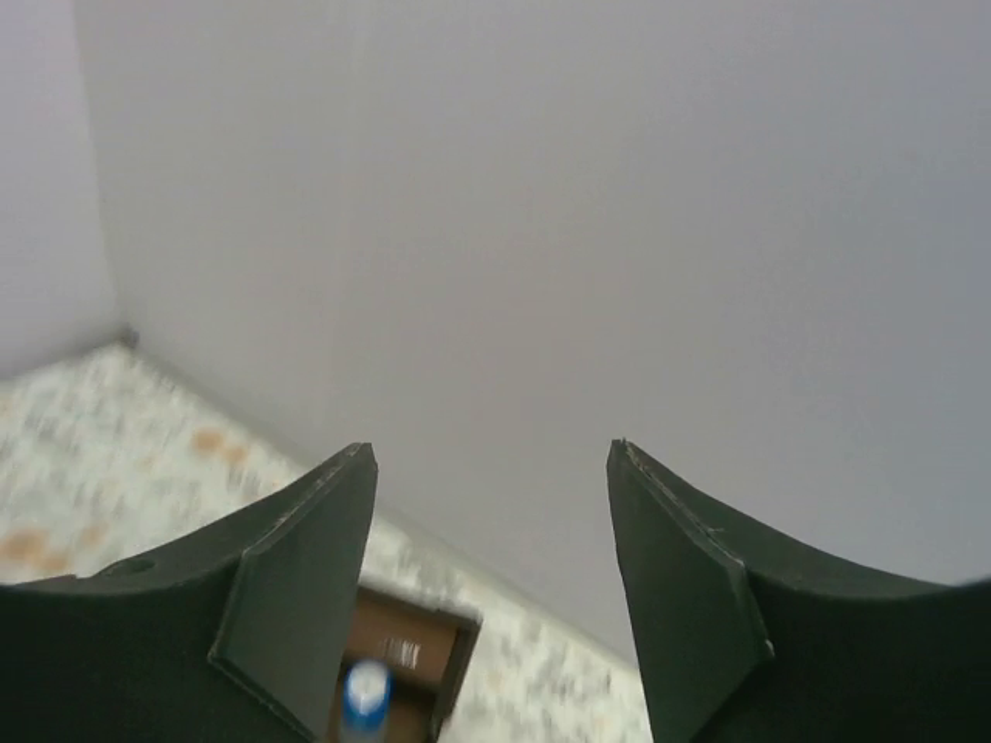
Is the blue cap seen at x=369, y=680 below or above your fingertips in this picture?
below
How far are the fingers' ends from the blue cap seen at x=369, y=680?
0.270m
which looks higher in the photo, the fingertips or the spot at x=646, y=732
the fingertips
